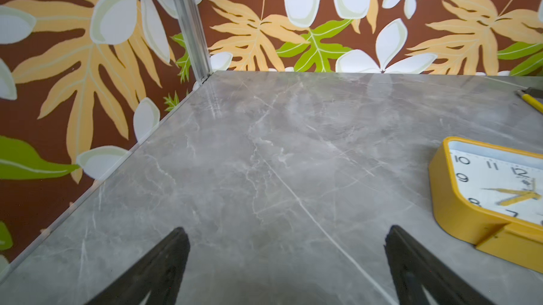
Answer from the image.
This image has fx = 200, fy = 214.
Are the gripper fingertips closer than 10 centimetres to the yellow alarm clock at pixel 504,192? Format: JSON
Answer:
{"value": false}
